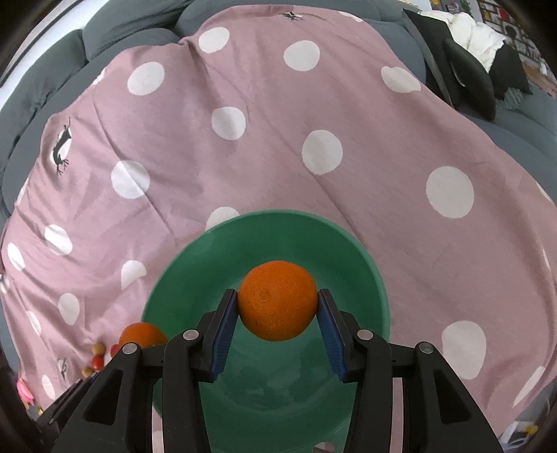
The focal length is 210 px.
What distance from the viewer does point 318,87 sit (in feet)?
0.889

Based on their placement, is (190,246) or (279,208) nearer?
(190,246)

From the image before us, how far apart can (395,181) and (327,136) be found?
0.117 meters

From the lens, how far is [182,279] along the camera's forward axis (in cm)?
20.6

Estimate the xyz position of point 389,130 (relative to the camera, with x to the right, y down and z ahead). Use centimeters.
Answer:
(15.3, -14.8, 23.9)

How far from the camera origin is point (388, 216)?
9.55 inches

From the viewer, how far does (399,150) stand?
0.772ft

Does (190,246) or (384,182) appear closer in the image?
(190,246)

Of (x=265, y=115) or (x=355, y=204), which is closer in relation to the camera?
(x=355, y=204)

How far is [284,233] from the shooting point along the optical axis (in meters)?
0.206

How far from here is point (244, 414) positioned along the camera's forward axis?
0.146 meters

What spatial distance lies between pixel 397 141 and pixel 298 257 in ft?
0.676

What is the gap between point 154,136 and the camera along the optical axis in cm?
27.1

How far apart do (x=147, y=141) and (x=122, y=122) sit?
0.059 metres

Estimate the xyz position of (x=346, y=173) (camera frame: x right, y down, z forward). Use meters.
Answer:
(0.094, -0.089, 0.274)

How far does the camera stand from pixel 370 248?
0.815 ft

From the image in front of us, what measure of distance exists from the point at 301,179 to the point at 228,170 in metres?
0.127

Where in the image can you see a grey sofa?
(122,31)
